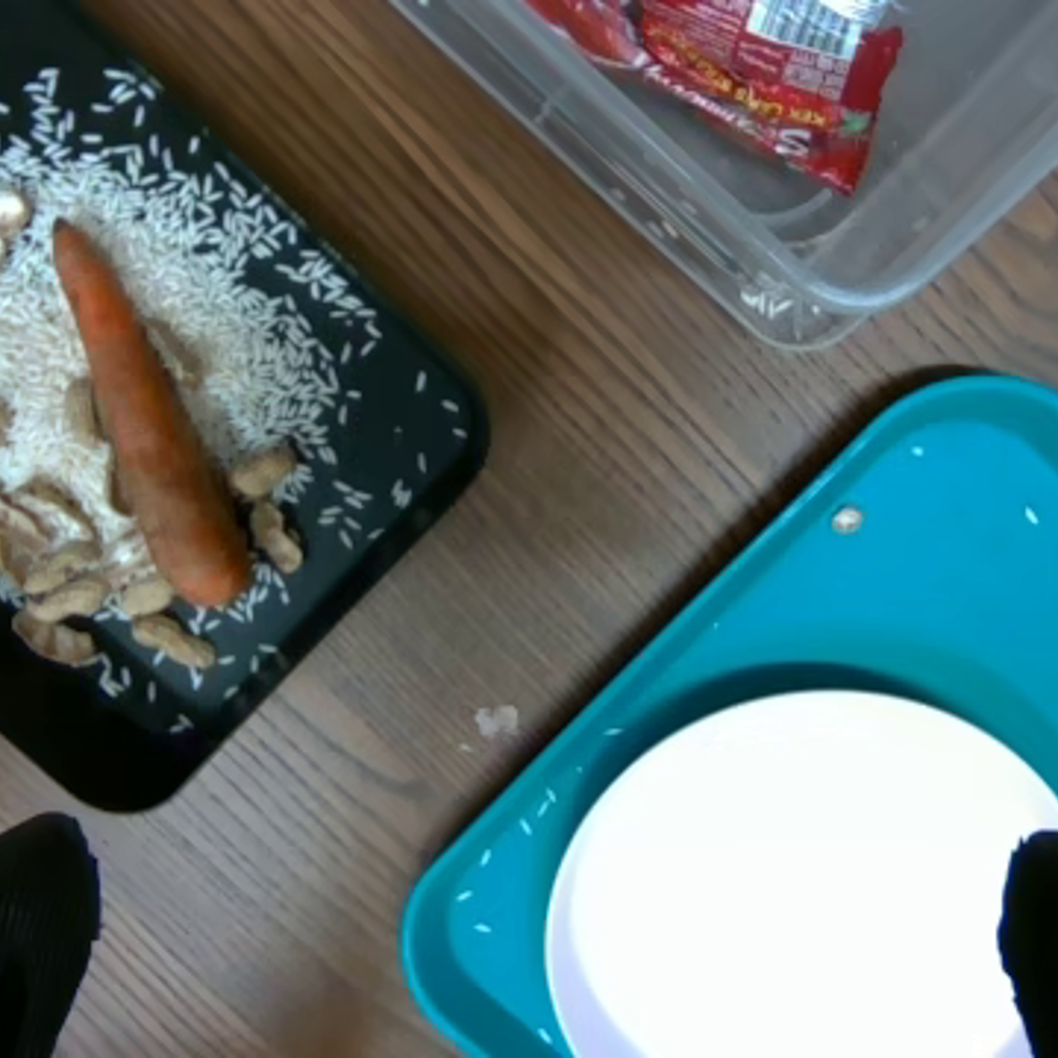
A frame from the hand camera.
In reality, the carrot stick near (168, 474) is 25 millimeters wide.
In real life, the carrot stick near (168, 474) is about 131 millimeters long.
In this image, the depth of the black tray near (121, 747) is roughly 334 millimeters.
